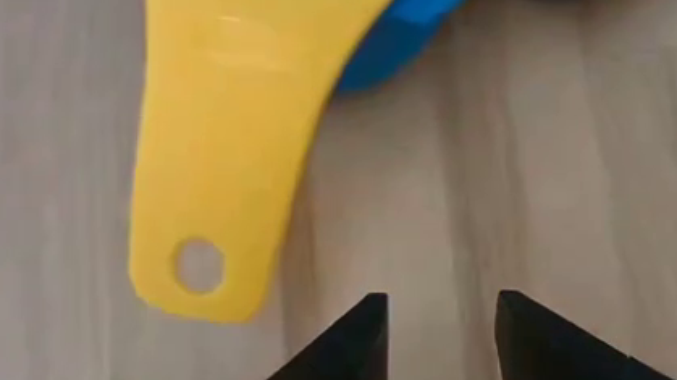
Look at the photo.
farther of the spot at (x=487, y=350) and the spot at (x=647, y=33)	The spot at (x=647, y=33).
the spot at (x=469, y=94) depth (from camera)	15.4 cm.
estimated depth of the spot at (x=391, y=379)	13.3 cm.
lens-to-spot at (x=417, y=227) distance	14.4 cm.
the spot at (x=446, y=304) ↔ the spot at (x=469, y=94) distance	6.2 cm.
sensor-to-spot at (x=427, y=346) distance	13.4 cm.
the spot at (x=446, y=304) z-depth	13.7 cm.
